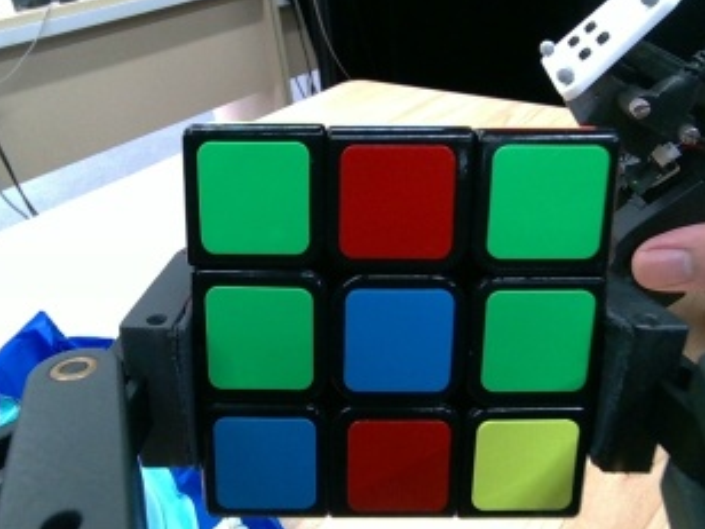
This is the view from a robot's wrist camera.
Prompt: Next: depth of pixel 191,69 minus depth of pixel 248,479.
Response: 1.547 metres.

Prompt: Find the distance between pixel 175,420 and pixel 191,69.
Response: 1.768 metres.

Prompt: Pixel 175,420 — depth?
Response: 0.071 metres.

